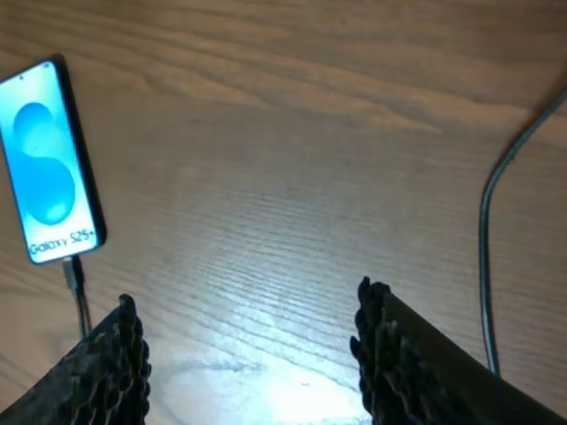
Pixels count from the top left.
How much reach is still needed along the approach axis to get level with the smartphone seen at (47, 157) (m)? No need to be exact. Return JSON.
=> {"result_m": 0.27}
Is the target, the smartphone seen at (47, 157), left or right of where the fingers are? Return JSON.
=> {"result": "left"}
